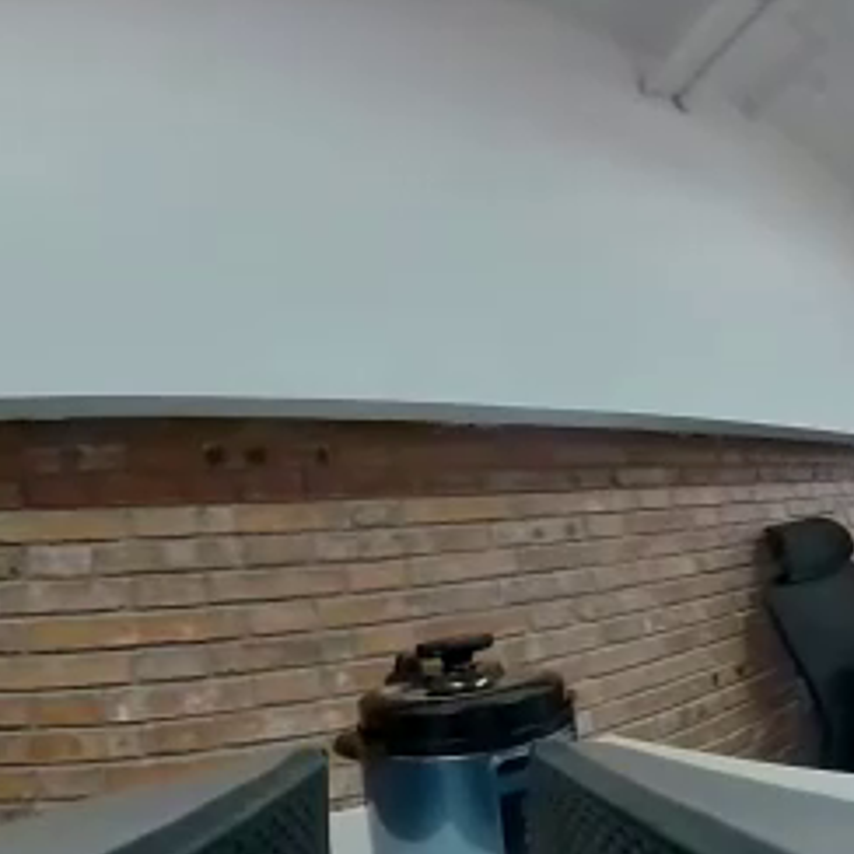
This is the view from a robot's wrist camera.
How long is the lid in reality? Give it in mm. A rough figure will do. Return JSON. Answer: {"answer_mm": 210}
